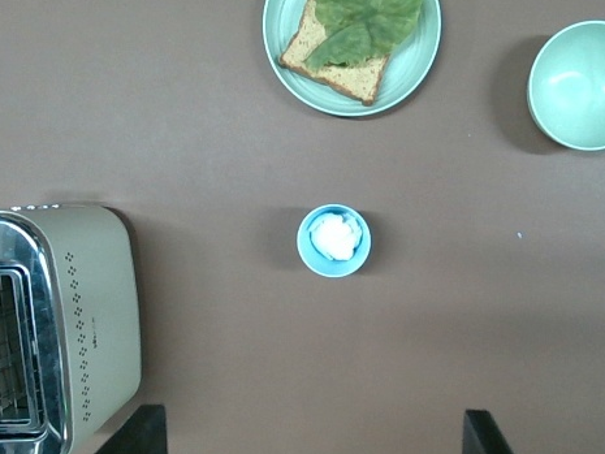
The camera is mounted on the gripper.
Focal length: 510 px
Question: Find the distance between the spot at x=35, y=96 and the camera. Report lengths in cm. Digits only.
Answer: 63.4

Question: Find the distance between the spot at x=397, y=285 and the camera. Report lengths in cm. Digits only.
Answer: 60.2

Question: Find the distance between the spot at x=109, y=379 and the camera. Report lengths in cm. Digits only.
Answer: 55.2

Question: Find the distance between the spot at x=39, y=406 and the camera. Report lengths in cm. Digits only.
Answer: 48.6

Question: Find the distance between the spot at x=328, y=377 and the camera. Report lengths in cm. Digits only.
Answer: 62.1

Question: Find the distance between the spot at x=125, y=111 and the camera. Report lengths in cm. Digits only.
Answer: 62.3

